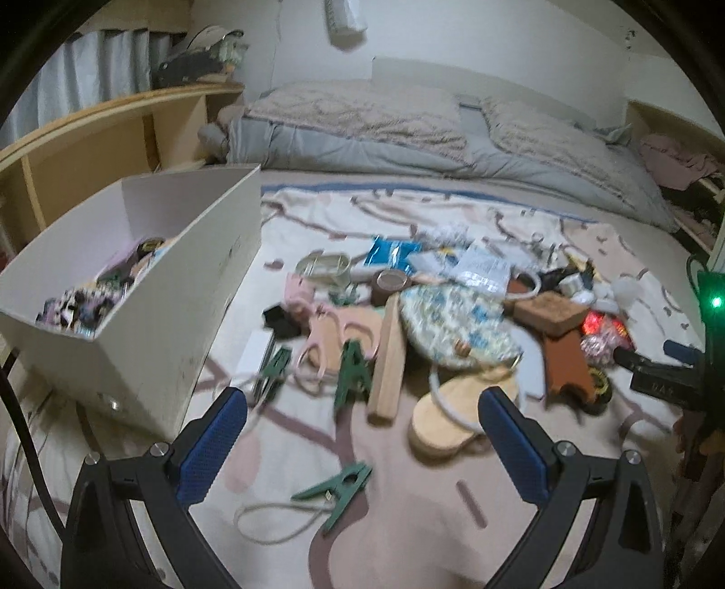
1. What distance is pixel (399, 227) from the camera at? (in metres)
0.415 metres
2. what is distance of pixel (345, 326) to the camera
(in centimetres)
22.6 centimetres
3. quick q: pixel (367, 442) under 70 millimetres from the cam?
no
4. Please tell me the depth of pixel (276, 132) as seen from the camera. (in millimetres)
625 millimetres
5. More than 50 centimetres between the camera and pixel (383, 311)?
no
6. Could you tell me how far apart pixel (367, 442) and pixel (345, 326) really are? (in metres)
0.094 metres
